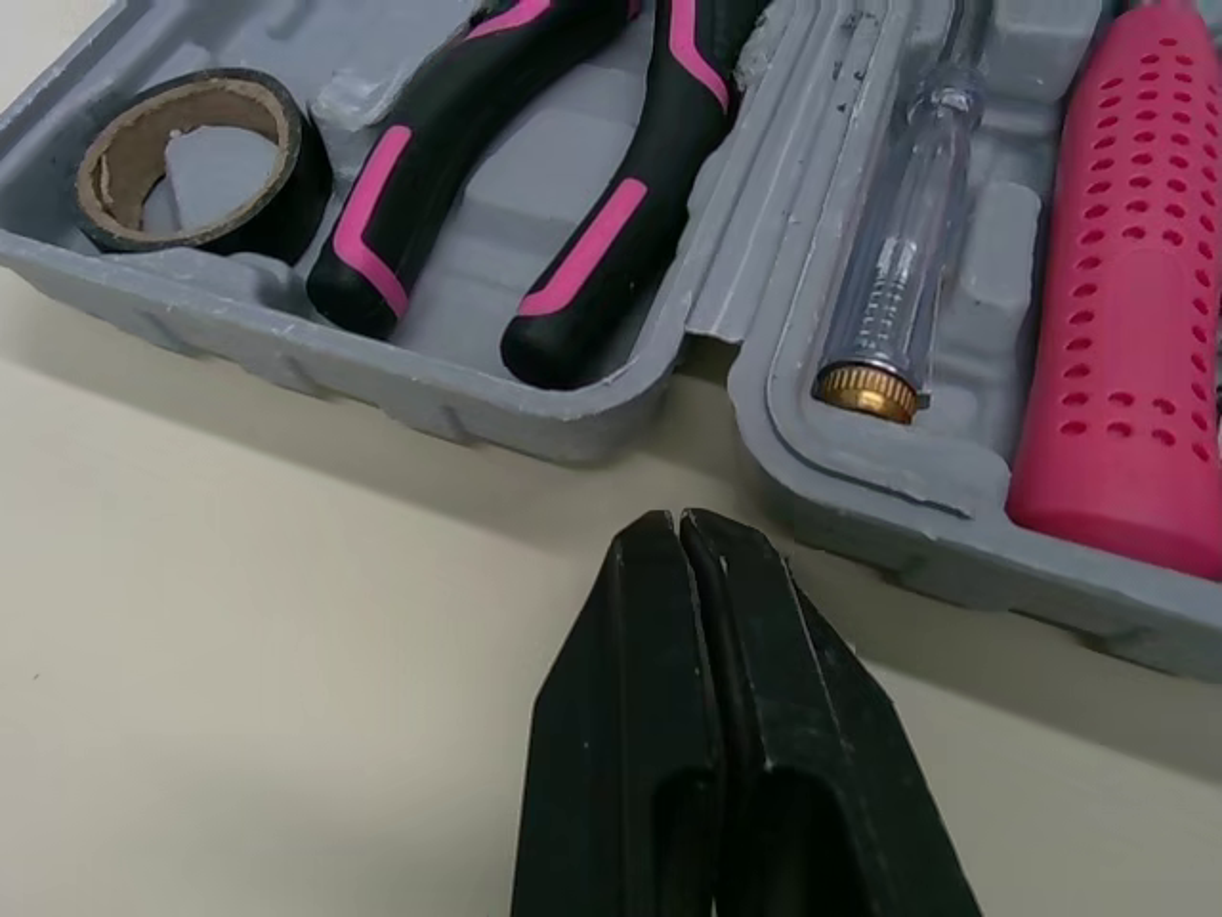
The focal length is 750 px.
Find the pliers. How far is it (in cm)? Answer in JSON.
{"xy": [516, 46], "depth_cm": 12.8}
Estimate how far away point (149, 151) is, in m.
0.13
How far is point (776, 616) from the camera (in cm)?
7.0
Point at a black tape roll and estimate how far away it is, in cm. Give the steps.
Position in the image: (277, 220)
Endpoints: (84, 155), (330, 168)
Size in the image = √((330 − 84)² + (168 − 155)²) = 246 px
Real size ≈ 4.1 cm
Distance = focal length × real size / size in the image = 750 × 4.1 / 246 = 12.5 cm
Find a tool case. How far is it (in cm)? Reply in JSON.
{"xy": [905, 501], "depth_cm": 8.3}
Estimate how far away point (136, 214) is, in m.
0.12
